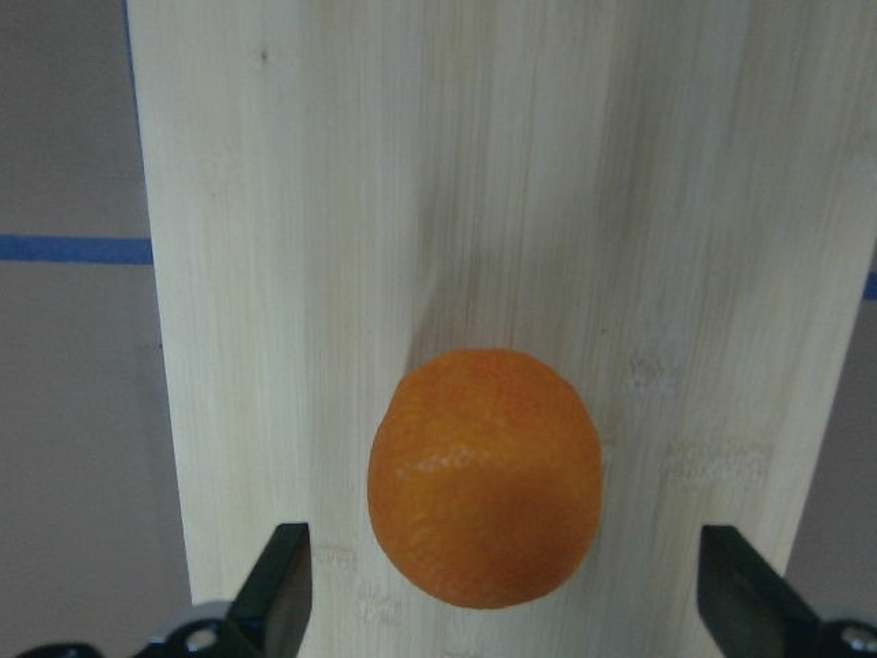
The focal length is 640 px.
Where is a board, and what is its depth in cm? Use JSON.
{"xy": [620, 191], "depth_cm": 20.5}
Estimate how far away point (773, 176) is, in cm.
20.0
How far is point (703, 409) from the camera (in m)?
0.228
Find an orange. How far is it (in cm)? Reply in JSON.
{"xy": [485, 473], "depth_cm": 17.0}
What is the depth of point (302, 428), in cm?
24.4
